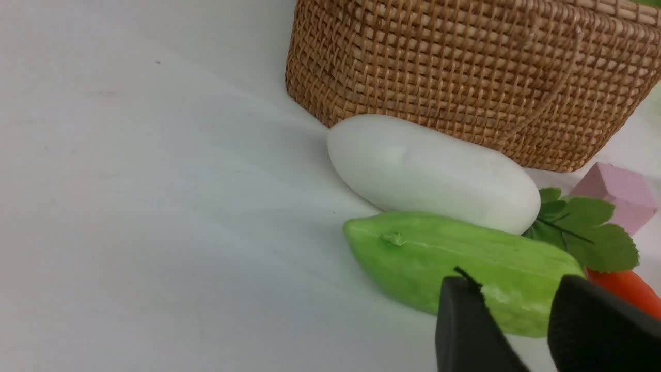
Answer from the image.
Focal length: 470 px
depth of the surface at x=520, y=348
Roughly 0.242 meters from the viewpoint.

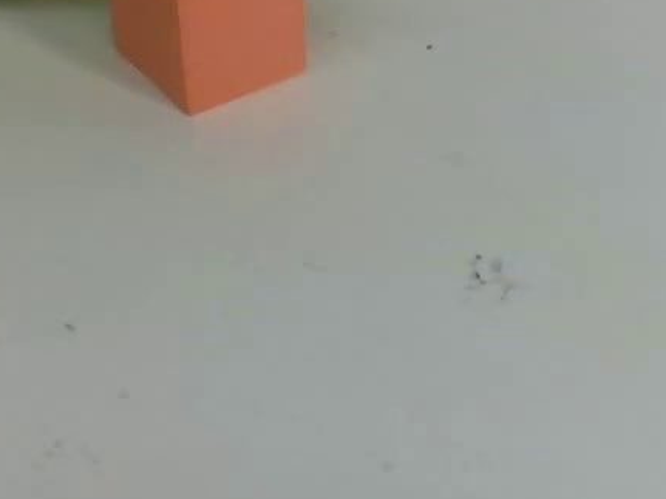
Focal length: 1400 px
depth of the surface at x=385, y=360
Roughly 0.293 meters from the viewpoint.

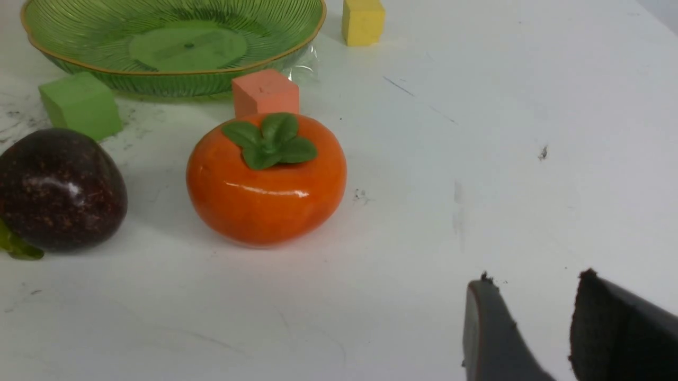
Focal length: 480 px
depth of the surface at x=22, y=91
Roughly 0.376 meters from the viewpoint.

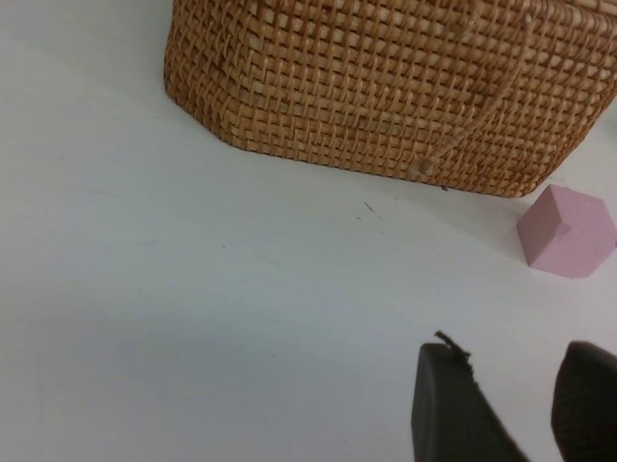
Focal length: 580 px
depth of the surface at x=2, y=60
Roughly 0.314 meters from the viewpoint.

